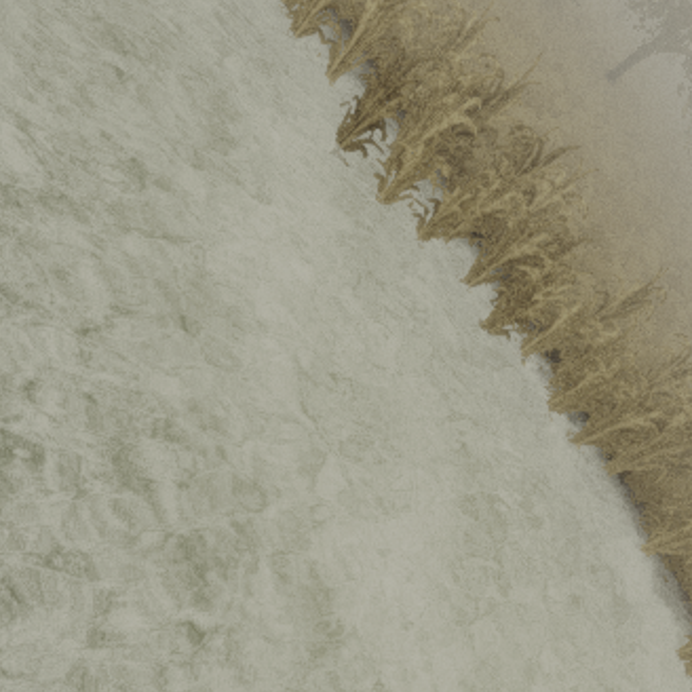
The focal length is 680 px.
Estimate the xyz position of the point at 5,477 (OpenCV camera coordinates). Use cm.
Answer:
(-211, 86, 433)

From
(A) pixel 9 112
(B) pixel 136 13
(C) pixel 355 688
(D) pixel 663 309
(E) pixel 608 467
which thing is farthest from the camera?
(D) pixel 663 309

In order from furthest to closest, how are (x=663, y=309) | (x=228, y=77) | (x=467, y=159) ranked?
(x=663, y=309) → (x=467, y=159) → (x=228, y=77)

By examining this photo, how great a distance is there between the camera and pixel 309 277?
768 cm

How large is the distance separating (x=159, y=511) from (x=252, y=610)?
1.02m

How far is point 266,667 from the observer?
4751 mm

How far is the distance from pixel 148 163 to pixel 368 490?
366 cm

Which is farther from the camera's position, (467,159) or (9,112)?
(467,159)

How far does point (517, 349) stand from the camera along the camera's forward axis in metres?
10.0

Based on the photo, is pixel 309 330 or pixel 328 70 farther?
pixel 328 70

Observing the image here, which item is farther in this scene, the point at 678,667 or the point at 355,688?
the point at 678,667

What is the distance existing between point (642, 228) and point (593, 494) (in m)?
11.9

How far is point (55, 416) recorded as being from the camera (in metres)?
4.79

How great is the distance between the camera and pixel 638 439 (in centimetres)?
929

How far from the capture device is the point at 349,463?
654 cm

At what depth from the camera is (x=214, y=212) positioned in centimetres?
717

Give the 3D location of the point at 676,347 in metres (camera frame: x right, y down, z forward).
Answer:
(7.05, 0.07, 14.09)

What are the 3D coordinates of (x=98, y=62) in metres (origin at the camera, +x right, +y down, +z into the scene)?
(-2.25, -2.52, 7.13)

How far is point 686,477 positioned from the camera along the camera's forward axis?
10.5m

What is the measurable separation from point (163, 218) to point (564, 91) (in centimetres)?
1540

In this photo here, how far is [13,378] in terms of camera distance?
4750mm

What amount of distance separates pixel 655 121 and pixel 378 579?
3181cm
